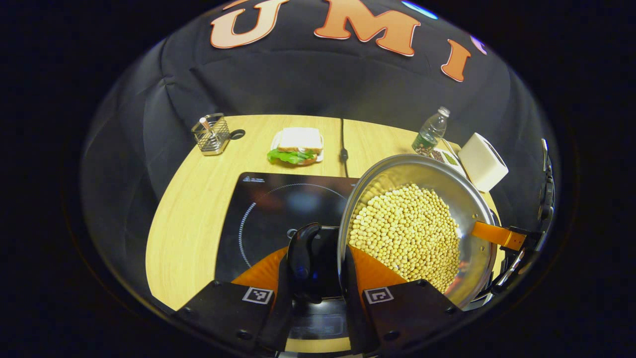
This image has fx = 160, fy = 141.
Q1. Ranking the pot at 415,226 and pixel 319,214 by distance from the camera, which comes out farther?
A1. pixel 319,214

